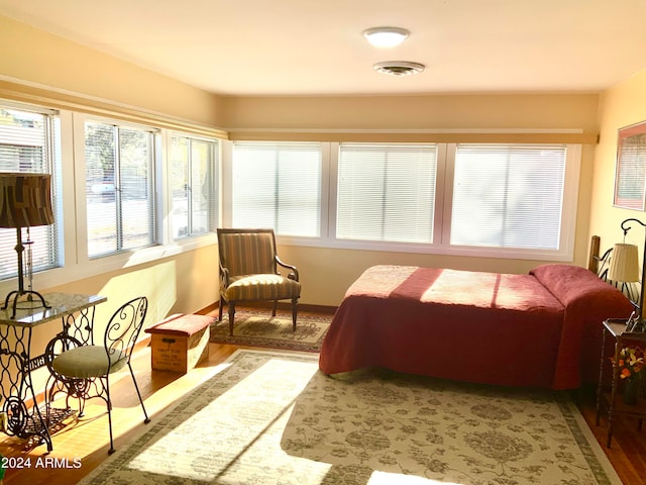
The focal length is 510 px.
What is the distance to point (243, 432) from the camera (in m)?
3.01

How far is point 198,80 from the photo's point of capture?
193 inches

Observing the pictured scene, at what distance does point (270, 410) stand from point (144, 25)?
2.54 meters

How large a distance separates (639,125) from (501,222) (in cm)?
172

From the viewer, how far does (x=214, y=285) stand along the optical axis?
19.4ft

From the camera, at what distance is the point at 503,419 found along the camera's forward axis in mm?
3254

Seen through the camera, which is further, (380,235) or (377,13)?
(380,235)

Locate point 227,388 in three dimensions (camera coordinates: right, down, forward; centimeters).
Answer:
(-68, 104, 364)

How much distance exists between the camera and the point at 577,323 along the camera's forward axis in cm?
338

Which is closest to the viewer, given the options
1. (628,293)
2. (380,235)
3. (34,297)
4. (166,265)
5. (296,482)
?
(296,482)

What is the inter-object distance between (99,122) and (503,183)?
3.88 m

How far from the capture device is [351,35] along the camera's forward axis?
3.21 metres

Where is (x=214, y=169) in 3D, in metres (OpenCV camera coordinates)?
(-1.25, -0.84, 5.89)

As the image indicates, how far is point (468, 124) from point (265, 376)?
328 cm

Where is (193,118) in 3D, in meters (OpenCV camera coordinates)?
(-1.33, -1.27, 5.26)

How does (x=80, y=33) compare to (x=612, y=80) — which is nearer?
(x=80, y=33)

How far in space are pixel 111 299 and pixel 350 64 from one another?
2669 mm

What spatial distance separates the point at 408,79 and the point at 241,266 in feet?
8.23

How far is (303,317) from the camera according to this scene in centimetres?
562

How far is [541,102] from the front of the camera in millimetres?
5117

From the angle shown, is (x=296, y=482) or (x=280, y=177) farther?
(x=280, y=177)

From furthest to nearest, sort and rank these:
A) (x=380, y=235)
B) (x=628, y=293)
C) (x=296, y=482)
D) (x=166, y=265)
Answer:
1. (x=380, y=235)
2. (x=166, y=265)
3. (x=628, y=293)
4. (x=296, y=482)

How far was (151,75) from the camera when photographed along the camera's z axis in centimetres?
447
